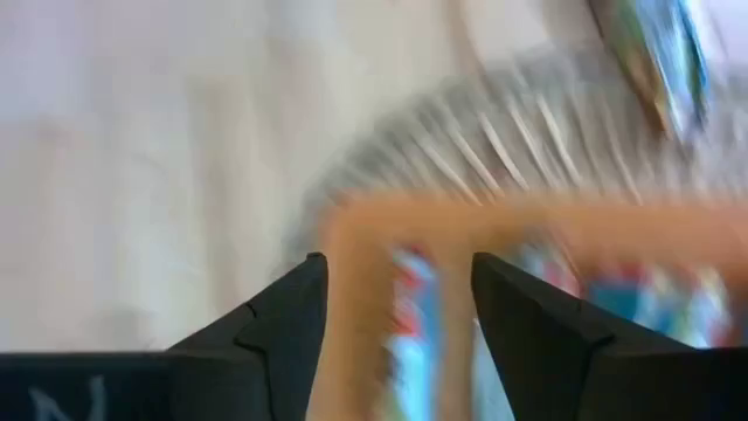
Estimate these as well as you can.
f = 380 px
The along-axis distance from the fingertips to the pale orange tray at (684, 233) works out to 7.6 cm.
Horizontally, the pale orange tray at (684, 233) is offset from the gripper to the right.
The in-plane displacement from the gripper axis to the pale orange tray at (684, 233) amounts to 14.6 cm to the right and 2.3 cm down.
